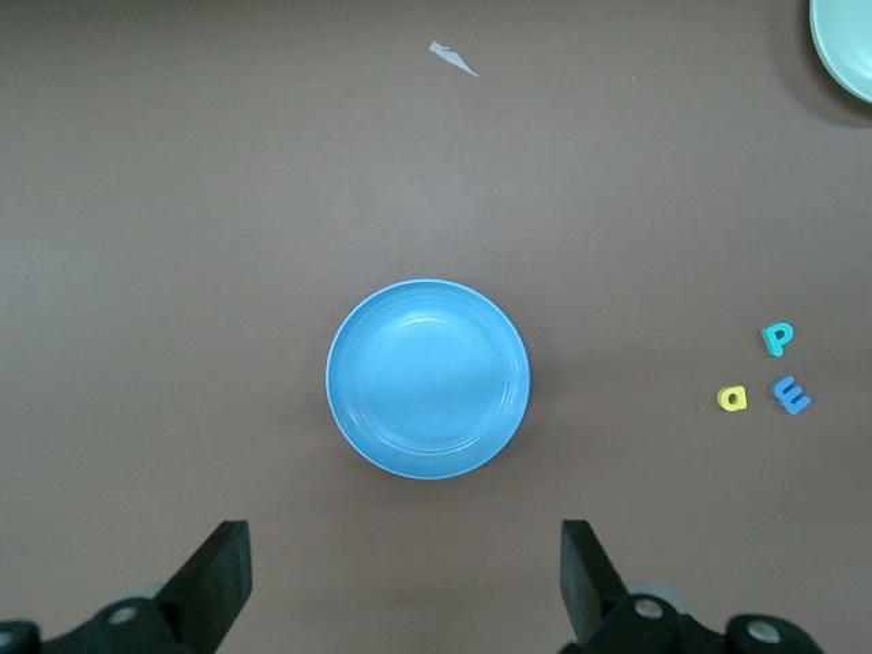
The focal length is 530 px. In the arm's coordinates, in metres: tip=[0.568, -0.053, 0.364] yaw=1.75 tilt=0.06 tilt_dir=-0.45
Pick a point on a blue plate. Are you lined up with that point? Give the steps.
Blue plate: at (428, 368)
Spot straight below the gripper: (442, 346)
Gap right in the picture ≈ -0.014 m
Gap up in the picture ≈ -0.022 m
Picture right, in the arm's axes = (cos(yaw), sin(yaw)) = (cos(1.75), sin(1.75)) = (-0.178, 0.984)
Picture up, in the arm's axes = (-sin(yaw), cos(yaw)) = (-0.984, -0.178)
Move = gap right · picture right + gap up · picture up = -0.014 · (-0.178, 0.984) + (-0.022) · (-0.984, -0.178) = (0.024, -0.010) m
New position = tip + move = (0.568, -0.053) + (0.024, -0.010) = (0.592, -0.063) m
Length of the move = √(0.024² + (-0.010)²) = 0.026 m
Lined up (within 0.02 m)? 0.026 ≥ 0.02, so no
